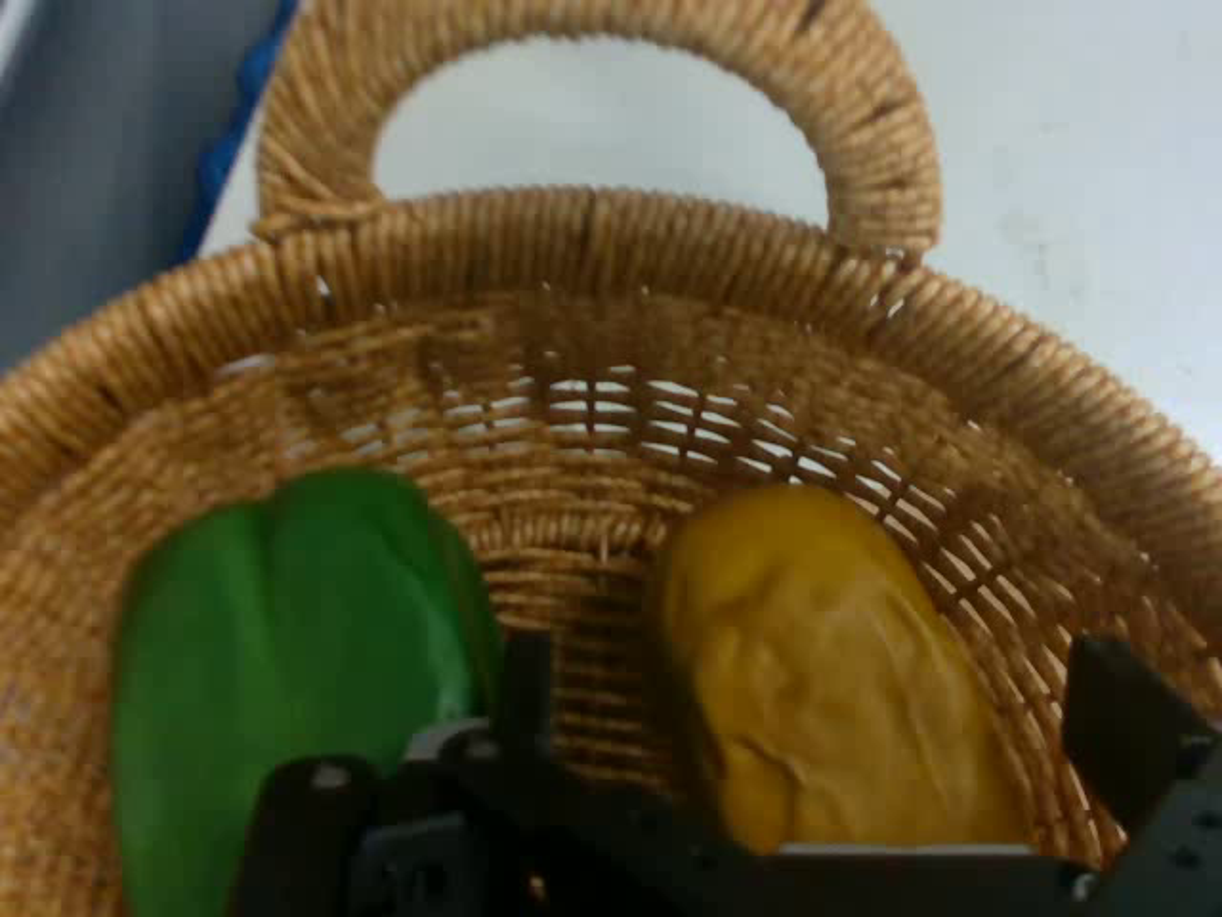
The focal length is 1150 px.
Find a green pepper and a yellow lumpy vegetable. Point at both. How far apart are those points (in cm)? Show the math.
Green pepper: at (289, 652), depth ≈ 18.4 cm
Yellow lumpy vegetable: at (821, 660), depth ≈ 18.7 cm
Gap across the image ≈ 8.5 cm
Depth gap = 18.7 − 18.4 = 0.3 cm
Straight-line distance = √(gap across the image² + depth gap²) = √(8.5² + 0.3²) = 8.5 cm
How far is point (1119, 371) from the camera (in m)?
0.267
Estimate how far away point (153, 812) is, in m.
0.178
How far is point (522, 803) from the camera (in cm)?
11.9
